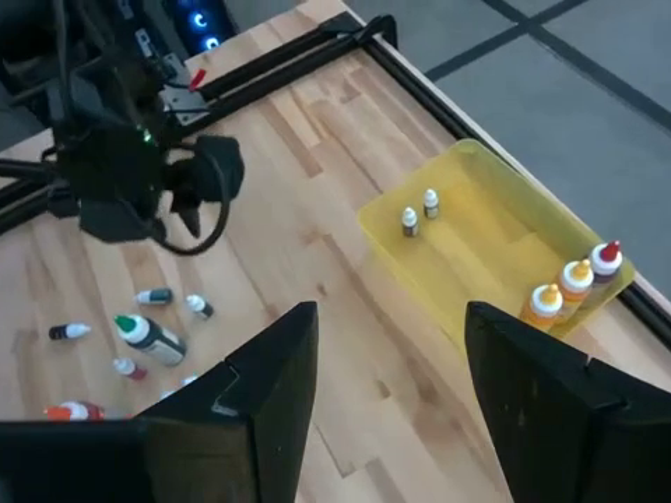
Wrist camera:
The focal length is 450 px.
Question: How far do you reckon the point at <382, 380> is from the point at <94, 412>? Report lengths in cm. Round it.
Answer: 30 cm

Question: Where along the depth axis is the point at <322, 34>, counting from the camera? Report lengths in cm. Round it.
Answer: 79 cm

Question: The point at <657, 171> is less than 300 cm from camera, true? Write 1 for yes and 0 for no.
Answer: 1

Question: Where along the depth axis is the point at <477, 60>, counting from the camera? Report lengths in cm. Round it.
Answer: 193 cm

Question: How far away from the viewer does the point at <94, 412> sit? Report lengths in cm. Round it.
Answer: 47 cm

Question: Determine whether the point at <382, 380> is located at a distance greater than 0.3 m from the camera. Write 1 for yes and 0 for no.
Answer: 1

